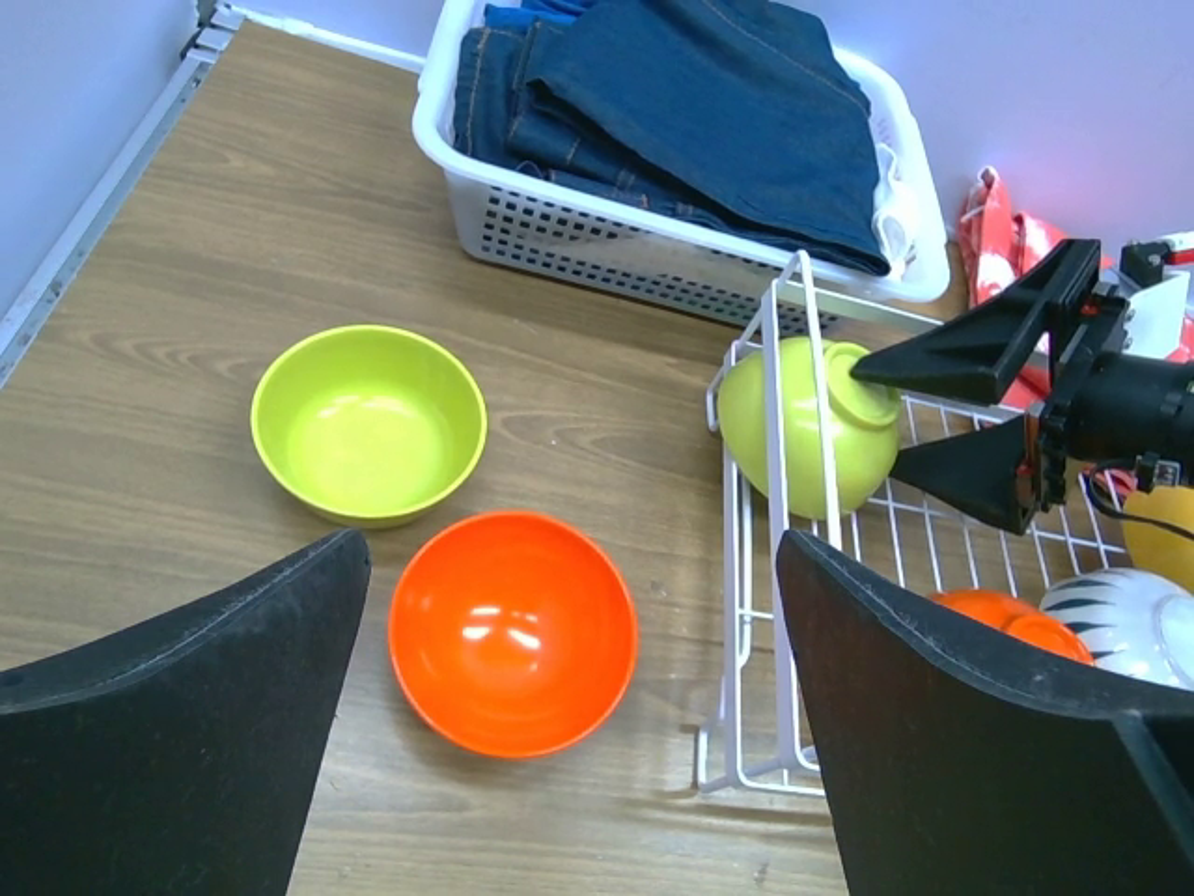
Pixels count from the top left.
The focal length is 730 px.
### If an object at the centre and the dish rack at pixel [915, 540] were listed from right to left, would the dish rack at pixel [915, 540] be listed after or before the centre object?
Before

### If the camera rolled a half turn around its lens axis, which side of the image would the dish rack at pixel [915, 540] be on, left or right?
Left

